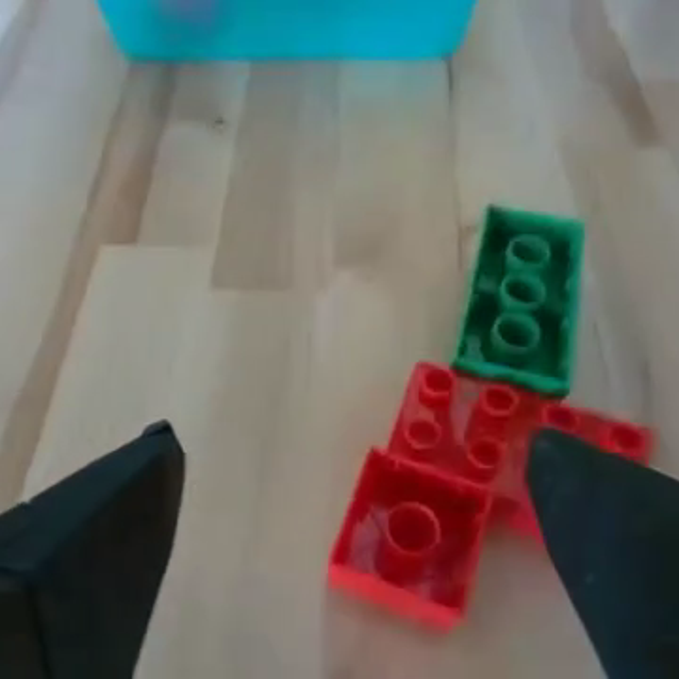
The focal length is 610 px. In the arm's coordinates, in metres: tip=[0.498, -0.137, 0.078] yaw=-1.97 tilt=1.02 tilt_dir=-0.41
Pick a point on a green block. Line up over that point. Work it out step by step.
Green block: pixel (519, 291)
Where the gripper would land: (343, 549)
Gap right in the picture ≈ 0.055 m
Gap up in the picture ≈ 0.073 m
Picture right, in the arm's axes = (cos(yaw), sin(yaw)) = (cos(-1.97), sin(-1.97)) = (-0.389, -0.921)
Picture up, in the arm's axes = (-sin(yaw), cos(yaw)) = (0.921, -0.389)
Move = gap right * picture right + gap up * picture up = 0.055 * (-0.389, -0.921) + 0.073 * (0.921, -0.389) = (0.046, -0.079) m
Goal = tip + move = (0.498, -0.137) + (0.046, -0.079) = (0.544, -0.216) m
Distance to move = sqrt(0.046^2 + (-0.079)^2) = 0.091 m
Already lined up (within 0.02 m)? 0.091 >= 0.02, so no
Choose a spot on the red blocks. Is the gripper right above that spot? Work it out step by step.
Red blocks: pixel (423, 510)
Where the gripper would land: (343, 549)
Gap right in the picture ≈ 0.019 m
Gap up in the picture ≈ 0.008 m
Picture right, in the arm's axes = (cos(yaw), sin(yaw)) = (cos(-1.97), sin(-1.97)) = (-0.389, -0.921)
Picture up, in the arm's axes = (-sin(yaw), cos(yaw)) = (0.921, -0.389)
Move = gap right * picture right + gap up * picture up = 0.019 * (-0.389, -0.921) + 0.008 * (0.921, -0.389) = (0.000, -0.021) m
Goal = tip + move = (0.498, -0.137) + (0.000, -0.021) = (0.498, -0.158) m
Distance to move = sqrt(0.000^2 + (-0.021)^2) = 0.021 m
Lined up (within 0.02 m)? 0.021 >= 0.02, so no
